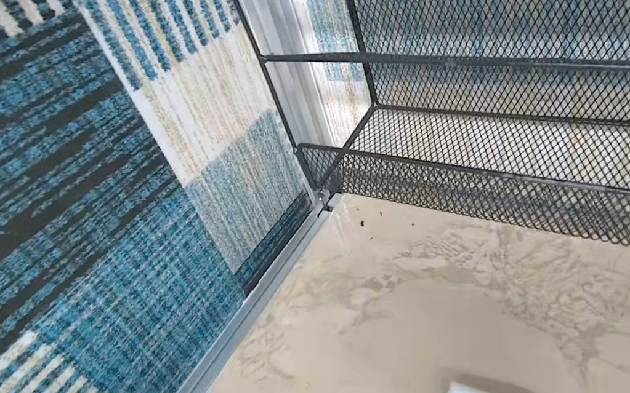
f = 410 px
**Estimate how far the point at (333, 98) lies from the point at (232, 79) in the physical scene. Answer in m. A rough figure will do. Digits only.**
0.11

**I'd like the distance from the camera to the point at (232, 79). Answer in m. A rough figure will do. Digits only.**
0.41

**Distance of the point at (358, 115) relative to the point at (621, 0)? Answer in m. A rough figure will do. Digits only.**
0.26

